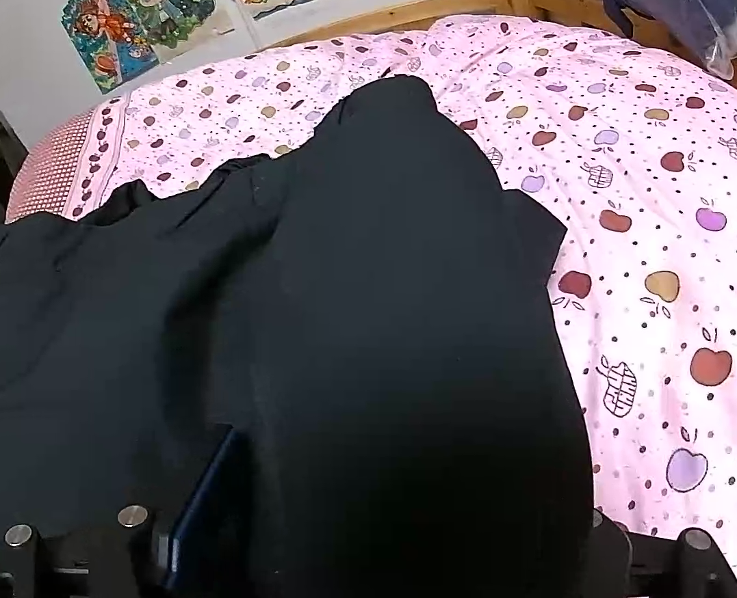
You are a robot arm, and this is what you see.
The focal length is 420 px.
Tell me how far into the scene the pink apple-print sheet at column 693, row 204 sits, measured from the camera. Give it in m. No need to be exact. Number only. 0.16
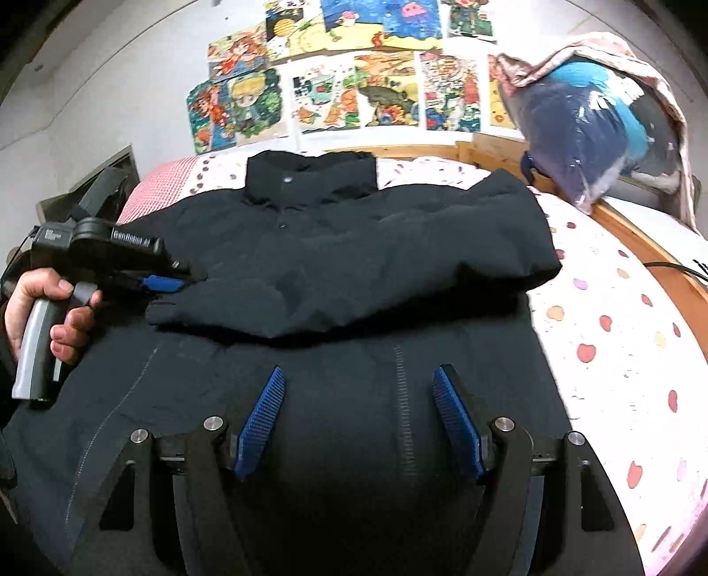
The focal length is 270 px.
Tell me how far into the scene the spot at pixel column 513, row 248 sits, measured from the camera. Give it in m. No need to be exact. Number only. 0.13
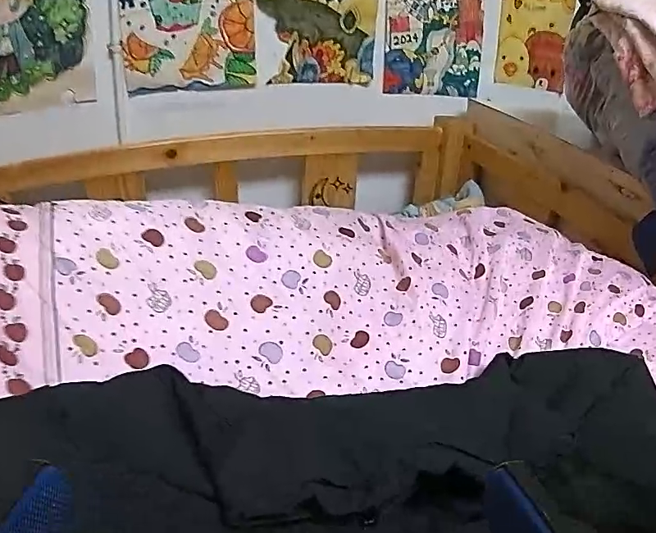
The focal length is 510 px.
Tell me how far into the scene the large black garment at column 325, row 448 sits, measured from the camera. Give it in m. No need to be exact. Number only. 0.28
